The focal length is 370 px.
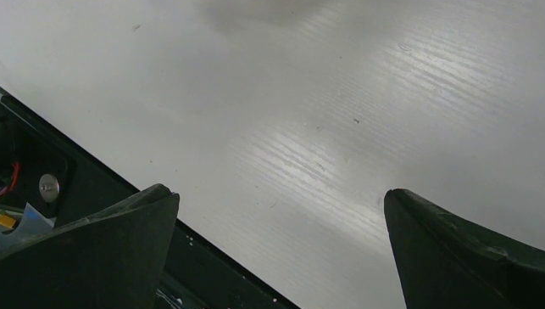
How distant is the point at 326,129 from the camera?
0.853 ft

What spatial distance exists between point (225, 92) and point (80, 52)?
0.17 m

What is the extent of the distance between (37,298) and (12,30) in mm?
441

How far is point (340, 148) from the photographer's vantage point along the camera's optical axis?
0.26 m

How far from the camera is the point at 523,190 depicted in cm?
21.1

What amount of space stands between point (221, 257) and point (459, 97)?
0.21 metres

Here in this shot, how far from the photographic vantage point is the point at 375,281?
0.825 feet

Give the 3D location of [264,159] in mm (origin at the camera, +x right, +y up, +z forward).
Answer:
(-6, -3, 282)

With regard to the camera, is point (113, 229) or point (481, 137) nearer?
point (113, 229)

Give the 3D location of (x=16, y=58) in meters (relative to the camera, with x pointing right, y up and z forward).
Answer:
(-0.278, 0.105, 0.403)

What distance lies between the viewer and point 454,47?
22.2cm

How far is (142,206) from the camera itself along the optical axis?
120 mm

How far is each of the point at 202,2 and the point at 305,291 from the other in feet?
0.79

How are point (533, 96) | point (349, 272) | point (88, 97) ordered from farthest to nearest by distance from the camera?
point (88, 97), point (349, 272), point (533, 96)

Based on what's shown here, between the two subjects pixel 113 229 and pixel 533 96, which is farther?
pixel 533 96

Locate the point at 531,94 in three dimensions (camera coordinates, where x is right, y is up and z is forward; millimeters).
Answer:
(152, 35, 206)

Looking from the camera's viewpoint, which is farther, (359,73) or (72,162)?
(72,162)

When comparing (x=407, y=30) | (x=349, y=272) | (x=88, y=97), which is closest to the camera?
(x=407, y=30)

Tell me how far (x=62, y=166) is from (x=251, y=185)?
209 mm

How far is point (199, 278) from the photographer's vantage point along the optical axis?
0.32 m

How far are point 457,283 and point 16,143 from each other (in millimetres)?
437

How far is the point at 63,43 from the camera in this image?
370 millimetres

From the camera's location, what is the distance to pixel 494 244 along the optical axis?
0.09m
